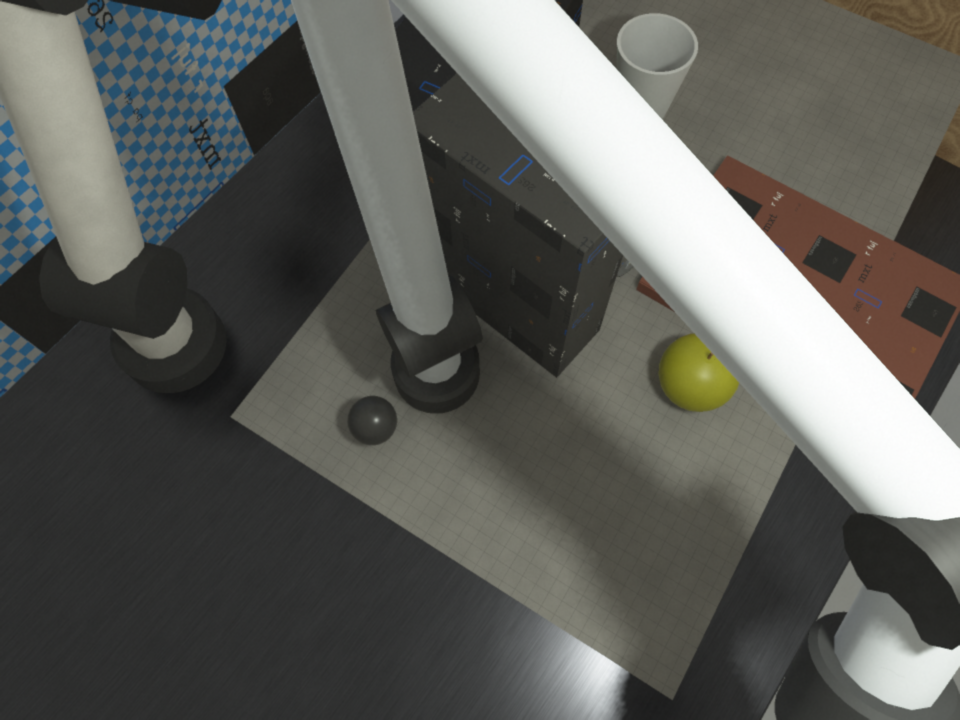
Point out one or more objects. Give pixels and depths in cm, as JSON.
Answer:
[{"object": "box", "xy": [512, 231], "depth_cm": 50.4}]

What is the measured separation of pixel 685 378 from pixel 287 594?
0.35 metres

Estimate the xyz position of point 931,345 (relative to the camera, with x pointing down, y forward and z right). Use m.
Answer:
(-0.012, 0.639, 0.376)

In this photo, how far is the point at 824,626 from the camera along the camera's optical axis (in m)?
0.34

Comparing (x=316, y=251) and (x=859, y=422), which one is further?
(x=316, y=251)

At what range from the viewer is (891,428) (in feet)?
0.87

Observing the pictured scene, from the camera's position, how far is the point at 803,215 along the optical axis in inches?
27.16

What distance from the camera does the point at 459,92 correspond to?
0.51 meters

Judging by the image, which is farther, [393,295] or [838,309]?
[838,309]

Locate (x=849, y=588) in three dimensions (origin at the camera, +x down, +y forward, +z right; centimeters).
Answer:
(37.1, 124.6, 60.0)

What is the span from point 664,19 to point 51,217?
0.54 m

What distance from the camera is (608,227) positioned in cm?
27.7

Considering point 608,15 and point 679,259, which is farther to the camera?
point 608,15

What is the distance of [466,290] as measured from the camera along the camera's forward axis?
2.111 ft

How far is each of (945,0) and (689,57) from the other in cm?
42.1

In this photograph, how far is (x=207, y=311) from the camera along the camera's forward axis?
0.64m

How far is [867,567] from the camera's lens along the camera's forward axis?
299 millimetres

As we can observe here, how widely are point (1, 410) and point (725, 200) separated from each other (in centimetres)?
62.2
